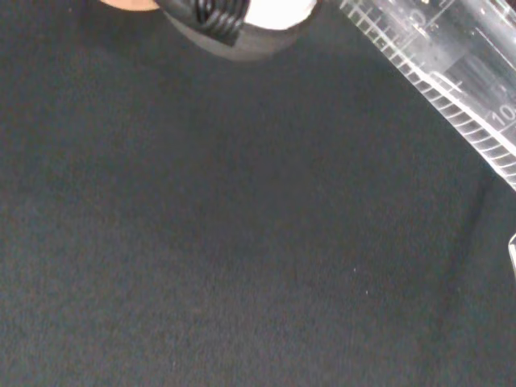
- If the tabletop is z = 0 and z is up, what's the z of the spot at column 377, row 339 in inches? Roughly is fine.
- approximately 0 inches
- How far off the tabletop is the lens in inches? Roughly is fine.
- approximately 10 inches
